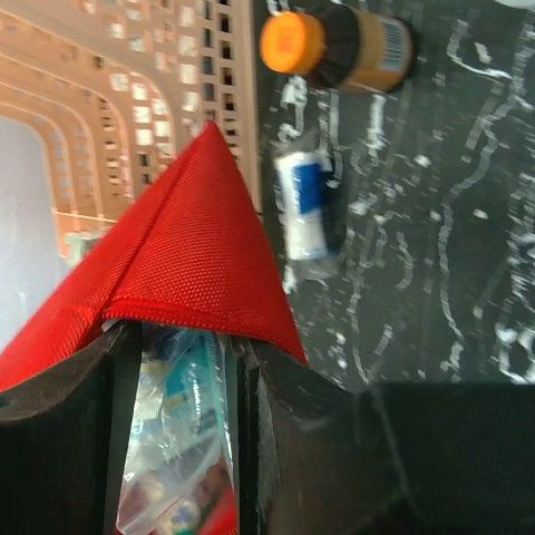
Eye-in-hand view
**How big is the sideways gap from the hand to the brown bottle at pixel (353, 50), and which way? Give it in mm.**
Right by 89 millimetres

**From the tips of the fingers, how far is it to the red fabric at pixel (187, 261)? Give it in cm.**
Around 2.6 centimetres

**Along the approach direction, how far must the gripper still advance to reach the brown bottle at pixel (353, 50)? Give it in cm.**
Around 15.6 centimetres

